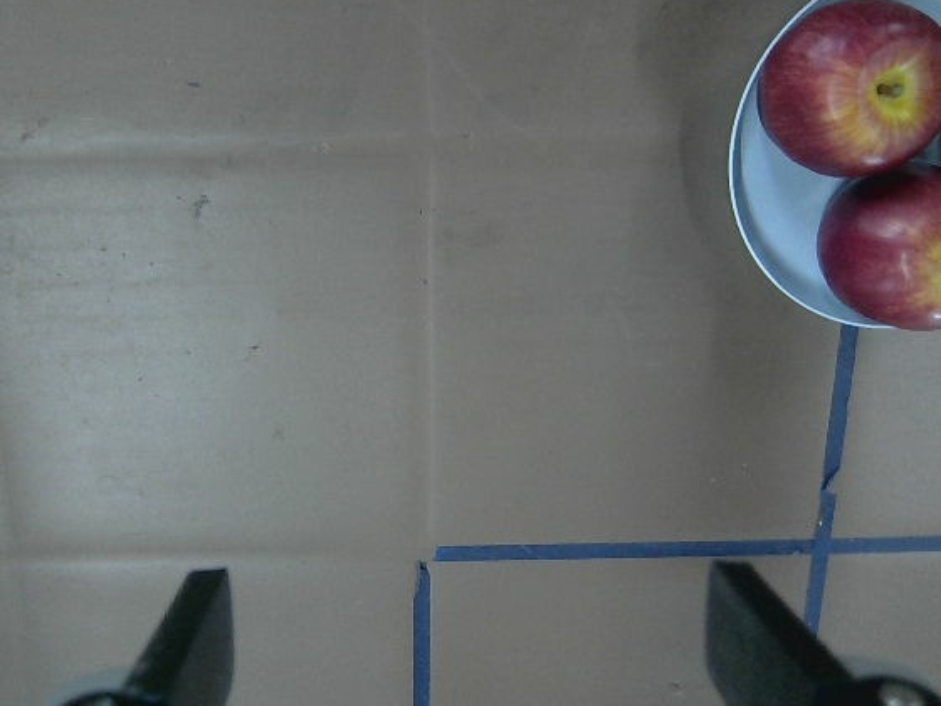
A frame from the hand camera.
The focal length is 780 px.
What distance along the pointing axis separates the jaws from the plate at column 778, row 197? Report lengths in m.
0.254
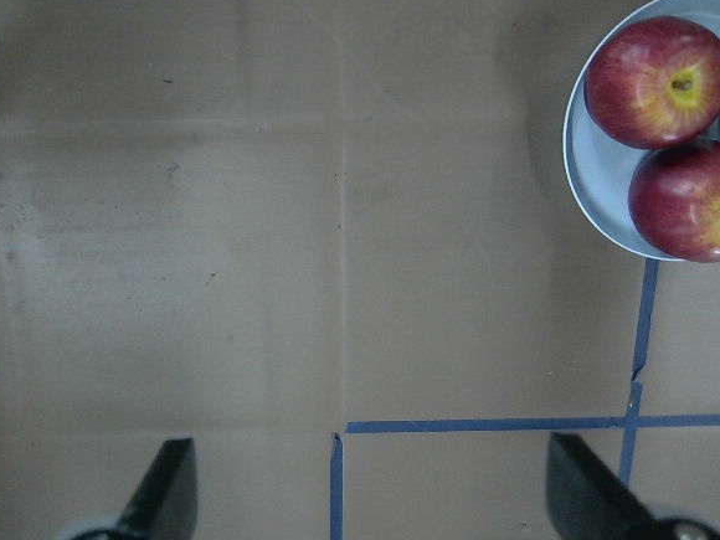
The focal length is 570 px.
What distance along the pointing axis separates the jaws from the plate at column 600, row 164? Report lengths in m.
0.255
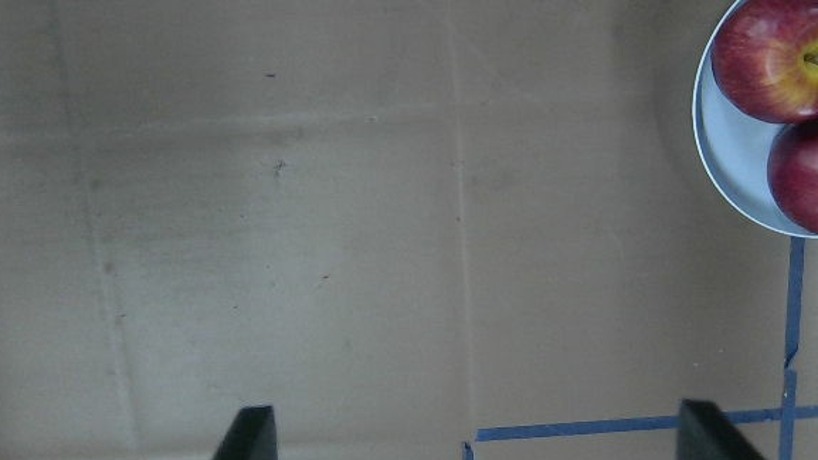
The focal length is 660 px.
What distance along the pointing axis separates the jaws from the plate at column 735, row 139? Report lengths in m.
0.280
